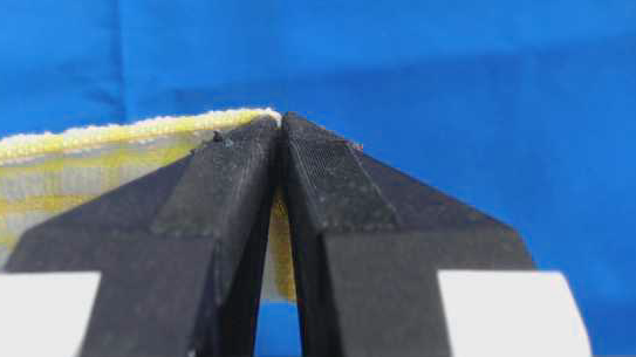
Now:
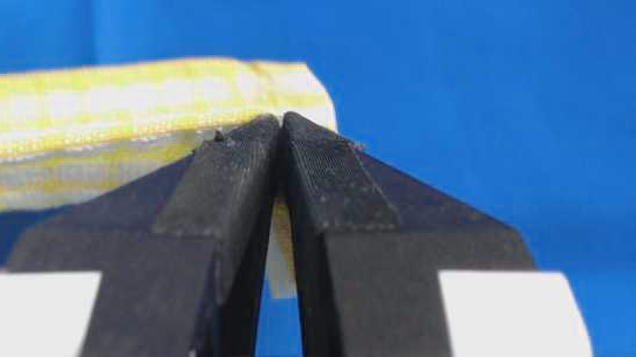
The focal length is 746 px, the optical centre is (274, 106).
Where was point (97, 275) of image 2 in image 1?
on the gripper
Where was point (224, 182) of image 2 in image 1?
on the gripper
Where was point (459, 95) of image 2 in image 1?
hidden
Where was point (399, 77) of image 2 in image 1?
hidden
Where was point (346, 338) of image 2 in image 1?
on the gripper
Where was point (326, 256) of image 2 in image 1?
on the gripper
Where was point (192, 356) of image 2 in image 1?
on the gripper
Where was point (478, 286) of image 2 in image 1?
on the gripper
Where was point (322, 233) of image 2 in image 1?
on the gripper
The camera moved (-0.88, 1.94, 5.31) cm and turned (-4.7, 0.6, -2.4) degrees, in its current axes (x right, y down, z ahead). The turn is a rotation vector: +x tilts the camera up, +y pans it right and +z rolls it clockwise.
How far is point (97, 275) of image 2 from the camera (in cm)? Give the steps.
In image 1: it moves with the camera, so can't triangulate
Estimated depth ≈ 8.2 cm
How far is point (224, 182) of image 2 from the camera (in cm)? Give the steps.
In image 1: it moves with the camera, so can't triangulate
Estimated depth ≈ 11.3 cm
